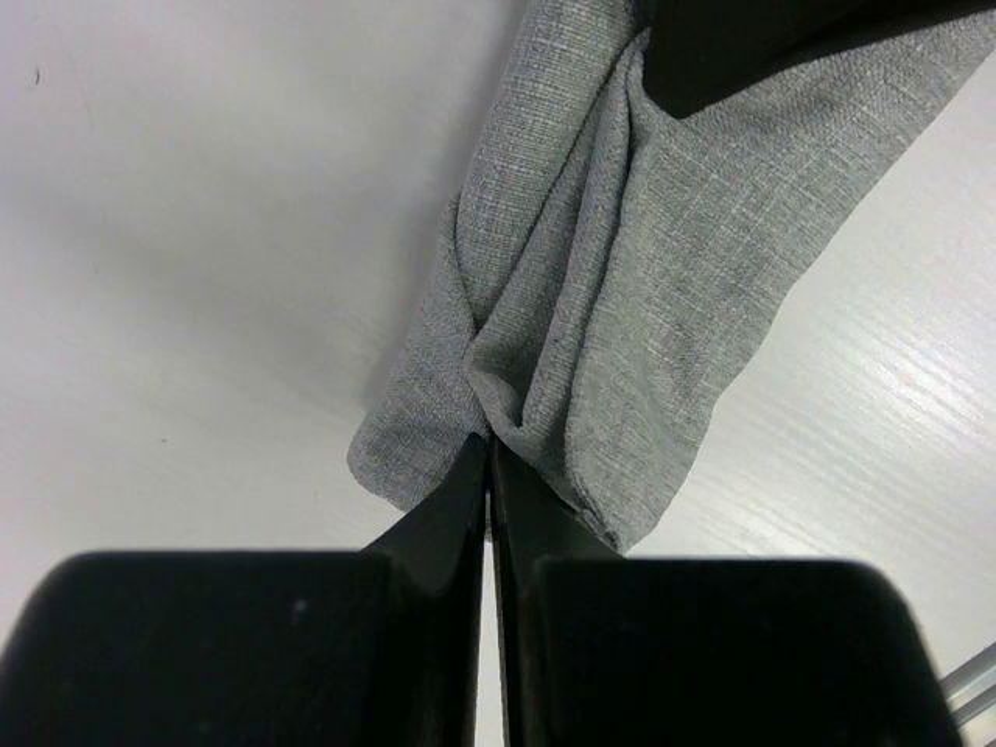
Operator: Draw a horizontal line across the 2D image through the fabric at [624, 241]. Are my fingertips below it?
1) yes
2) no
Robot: 1
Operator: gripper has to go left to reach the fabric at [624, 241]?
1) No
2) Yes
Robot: 1
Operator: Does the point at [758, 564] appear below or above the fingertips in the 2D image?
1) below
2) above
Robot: 1
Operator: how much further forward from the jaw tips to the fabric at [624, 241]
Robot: 3.2 centimeters
